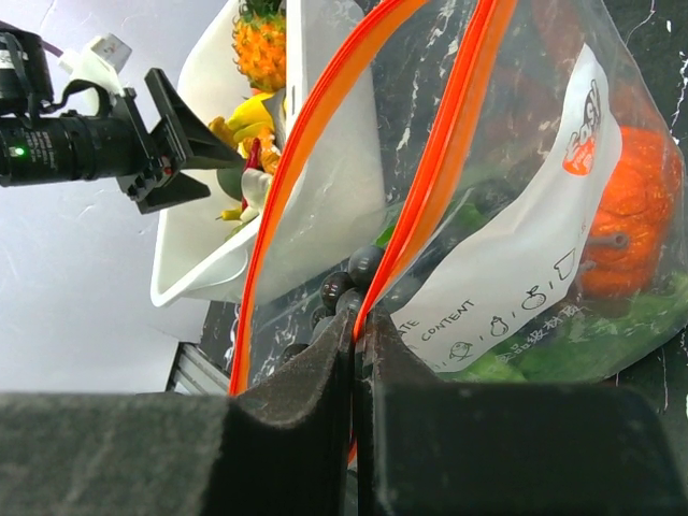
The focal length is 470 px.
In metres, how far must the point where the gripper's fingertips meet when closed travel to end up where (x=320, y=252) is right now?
0.351

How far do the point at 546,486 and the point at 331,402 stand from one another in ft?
0.210

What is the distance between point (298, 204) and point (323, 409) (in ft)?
1.122

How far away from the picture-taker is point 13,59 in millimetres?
386

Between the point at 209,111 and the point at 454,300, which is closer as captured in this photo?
the point at 454,300

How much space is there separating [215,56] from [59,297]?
43.0cm

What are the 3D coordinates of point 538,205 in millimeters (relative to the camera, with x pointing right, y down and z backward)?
(59, -16, -137)

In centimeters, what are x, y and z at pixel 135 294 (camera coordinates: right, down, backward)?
(-33.9, 6.0, -79.4)

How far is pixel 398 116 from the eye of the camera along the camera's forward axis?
1.771ft

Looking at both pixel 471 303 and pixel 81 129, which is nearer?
pixel 471 303

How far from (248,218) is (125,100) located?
8.33 inches

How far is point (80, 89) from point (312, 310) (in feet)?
1.080

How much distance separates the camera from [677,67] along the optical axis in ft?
1.006

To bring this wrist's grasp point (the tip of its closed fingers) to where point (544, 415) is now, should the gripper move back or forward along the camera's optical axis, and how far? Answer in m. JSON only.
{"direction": "back", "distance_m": 0.118}

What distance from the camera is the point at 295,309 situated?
0.605 meters

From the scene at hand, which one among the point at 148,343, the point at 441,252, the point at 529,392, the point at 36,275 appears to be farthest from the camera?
the point at 148,343

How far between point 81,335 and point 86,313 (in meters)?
0.036

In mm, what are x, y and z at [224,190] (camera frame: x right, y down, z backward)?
(-167, -95, -676)

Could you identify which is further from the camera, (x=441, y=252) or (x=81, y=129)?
(x=81, y=129)

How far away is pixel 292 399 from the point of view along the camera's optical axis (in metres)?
0.079

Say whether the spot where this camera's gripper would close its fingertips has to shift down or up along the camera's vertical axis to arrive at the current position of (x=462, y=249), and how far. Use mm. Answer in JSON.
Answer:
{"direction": "up", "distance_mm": 21}

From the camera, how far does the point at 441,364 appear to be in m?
0.155

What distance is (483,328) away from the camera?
15.0 cm

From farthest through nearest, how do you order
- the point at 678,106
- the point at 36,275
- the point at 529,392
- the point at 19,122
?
the point at 36,275
the point at 19,122
the point at 678,106
the point at 529,392

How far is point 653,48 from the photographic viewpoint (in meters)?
0.323

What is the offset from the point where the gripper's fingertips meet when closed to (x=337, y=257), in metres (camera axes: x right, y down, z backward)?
(-0.011, -0.019, -0.372)

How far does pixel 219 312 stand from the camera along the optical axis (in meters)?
0.776
